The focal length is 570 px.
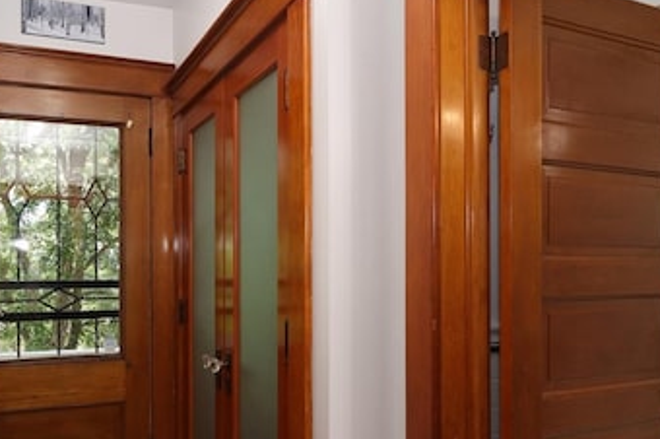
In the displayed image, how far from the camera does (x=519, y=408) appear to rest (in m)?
1.52

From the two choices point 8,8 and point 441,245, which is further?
point 8,8

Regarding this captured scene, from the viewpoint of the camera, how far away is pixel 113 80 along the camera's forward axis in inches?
117

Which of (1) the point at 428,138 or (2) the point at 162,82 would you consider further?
(2) the point at 162,82

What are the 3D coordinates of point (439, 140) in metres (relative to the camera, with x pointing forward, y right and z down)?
(1.55, 0.27, -0.19)

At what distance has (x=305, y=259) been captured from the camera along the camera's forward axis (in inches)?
63.7

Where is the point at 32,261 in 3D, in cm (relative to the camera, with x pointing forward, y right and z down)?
(272, -152, 21)

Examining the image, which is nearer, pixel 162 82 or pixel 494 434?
pixel 494 434

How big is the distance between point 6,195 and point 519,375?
248cm

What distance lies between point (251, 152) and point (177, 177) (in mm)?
1027

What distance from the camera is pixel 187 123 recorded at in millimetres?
2850

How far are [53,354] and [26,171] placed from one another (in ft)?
3.10

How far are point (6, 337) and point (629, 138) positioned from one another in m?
2.72

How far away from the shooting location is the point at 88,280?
112 inches

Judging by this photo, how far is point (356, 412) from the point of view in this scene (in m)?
1.55

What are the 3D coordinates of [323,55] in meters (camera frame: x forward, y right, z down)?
(1.64, -0.03, -0.44)

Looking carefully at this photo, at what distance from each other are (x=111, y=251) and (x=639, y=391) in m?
2.39

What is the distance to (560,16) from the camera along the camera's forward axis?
173cm

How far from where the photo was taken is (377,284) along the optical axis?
1.62 m

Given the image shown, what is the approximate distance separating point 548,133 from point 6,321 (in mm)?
2502

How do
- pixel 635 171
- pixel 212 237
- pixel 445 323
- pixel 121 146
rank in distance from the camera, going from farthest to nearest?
pixel 121 146 > pixel 212 237 > pixel 635 171 > pixel 445 323

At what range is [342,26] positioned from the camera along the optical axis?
1.64 meters

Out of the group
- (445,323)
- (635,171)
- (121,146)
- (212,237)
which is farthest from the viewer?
(121,146)
